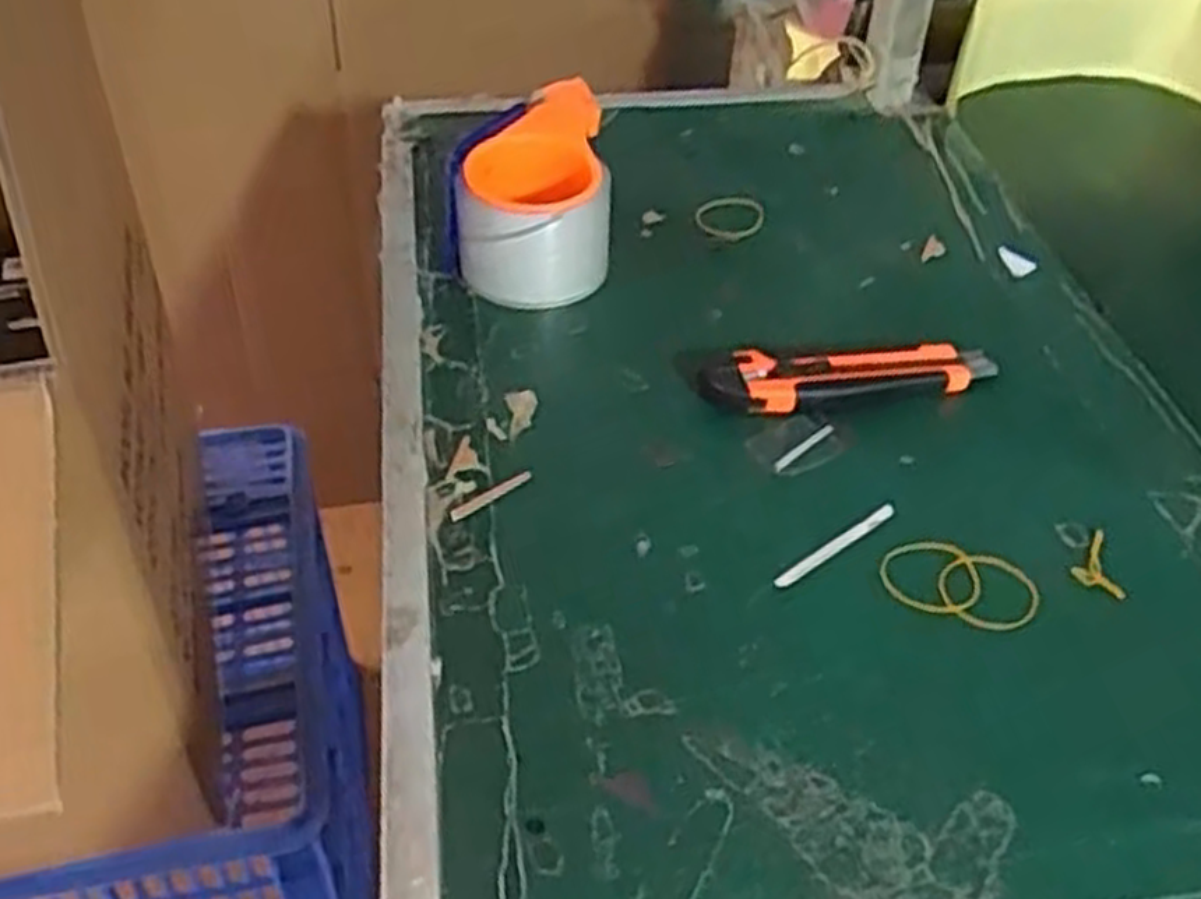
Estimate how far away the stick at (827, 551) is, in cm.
51.6
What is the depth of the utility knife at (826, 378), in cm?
59.0
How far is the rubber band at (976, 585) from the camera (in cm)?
49.7
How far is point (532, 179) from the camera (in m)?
0.641
